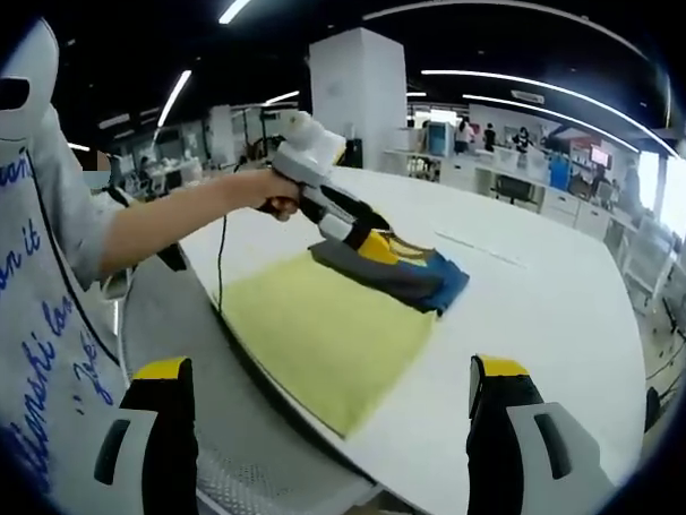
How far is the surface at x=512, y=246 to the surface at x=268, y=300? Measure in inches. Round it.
26 inches
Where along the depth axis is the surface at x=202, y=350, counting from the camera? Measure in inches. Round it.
13 inches
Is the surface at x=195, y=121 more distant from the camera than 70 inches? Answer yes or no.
yes
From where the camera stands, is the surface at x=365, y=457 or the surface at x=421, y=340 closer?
the surface at x=365, y=457
